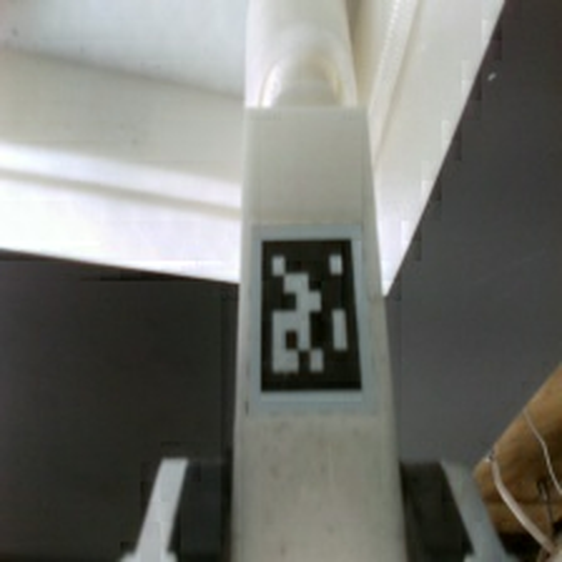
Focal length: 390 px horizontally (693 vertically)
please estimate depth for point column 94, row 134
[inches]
4.9 inches from the camera.

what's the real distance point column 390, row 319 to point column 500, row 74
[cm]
It comes to 9.4 centimeters.

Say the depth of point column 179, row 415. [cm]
The camera is 26.0 centimeters from point column 179, row 415.

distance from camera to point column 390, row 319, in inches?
It's about 8.8 inches away.

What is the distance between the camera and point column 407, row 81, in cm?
The depth is 11.4 centimeters.

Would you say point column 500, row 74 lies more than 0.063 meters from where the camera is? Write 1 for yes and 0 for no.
1

